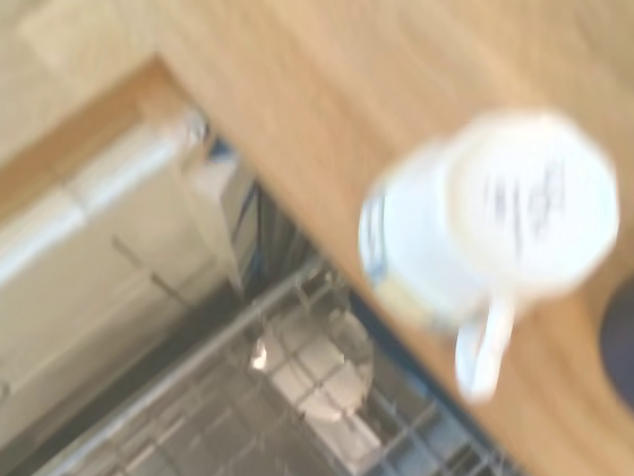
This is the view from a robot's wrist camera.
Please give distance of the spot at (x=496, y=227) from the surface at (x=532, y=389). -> around 4 in
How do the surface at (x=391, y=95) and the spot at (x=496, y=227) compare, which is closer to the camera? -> the spot at (x=496, y=227)
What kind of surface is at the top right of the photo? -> A light brown wooden countertop
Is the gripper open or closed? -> The gripper can't be seen in this photo, so it isn't possible to tell.
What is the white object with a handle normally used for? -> Drinking hot drinks
